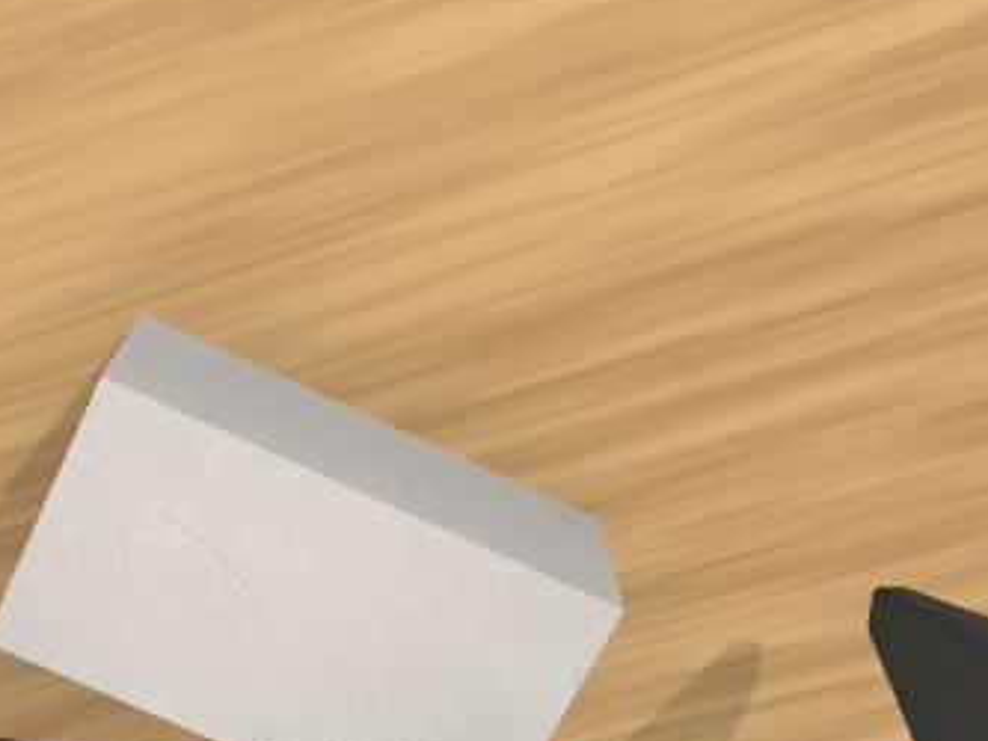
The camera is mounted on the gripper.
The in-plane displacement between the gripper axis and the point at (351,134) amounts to zero centimetres to the right and four centimetres up.
